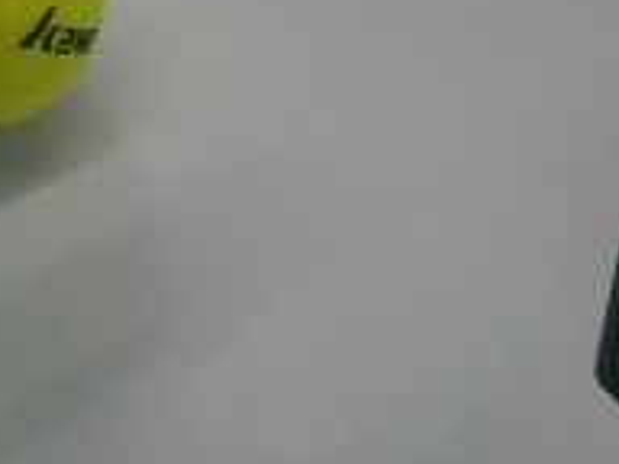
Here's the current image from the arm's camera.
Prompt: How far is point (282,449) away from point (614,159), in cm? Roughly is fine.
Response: ~16 centimetres

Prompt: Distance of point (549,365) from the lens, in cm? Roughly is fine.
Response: ~20 centimetres

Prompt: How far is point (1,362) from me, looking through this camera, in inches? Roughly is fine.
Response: ~6 inches

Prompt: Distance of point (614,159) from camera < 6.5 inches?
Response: no

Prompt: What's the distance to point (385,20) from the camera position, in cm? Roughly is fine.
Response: ~24 centimetres

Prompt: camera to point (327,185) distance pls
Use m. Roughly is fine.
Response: ~0.20 metres

